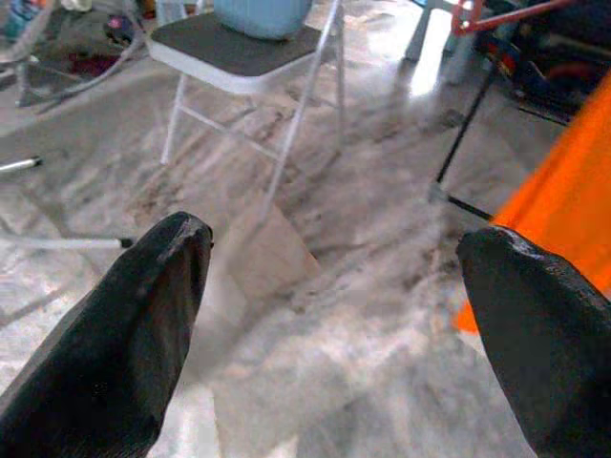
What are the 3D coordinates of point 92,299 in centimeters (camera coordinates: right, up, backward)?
(-3.5, -1.2, -6.3)

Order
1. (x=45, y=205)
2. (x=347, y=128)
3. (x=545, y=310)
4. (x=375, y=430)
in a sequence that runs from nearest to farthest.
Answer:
(x=545, y=310), (x=375, y=430), (x=45, y=205), (x=347, y=128)

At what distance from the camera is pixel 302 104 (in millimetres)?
967

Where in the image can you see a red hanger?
(516, 15)

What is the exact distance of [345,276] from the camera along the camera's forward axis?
98.5 cm

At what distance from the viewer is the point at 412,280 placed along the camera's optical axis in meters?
0.985

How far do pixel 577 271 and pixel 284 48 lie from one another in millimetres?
949

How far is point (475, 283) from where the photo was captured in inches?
3.72

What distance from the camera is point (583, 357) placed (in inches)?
2.37

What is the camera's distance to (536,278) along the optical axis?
0.073 m

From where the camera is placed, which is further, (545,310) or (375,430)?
(375,430)

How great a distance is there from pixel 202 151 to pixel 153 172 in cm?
17.5

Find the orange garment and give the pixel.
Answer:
(572, 191)

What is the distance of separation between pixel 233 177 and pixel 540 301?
1181 mm

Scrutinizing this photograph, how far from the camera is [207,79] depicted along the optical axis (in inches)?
33.88

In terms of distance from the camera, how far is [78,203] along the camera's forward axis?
1115 millimetres

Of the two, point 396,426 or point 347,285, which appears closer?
point 396,426

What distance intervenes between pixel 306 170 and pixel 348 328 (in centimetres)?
55.5

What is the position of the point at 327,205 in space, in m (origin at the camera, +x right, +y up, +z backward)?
(0.071, 0.063, -1.147)
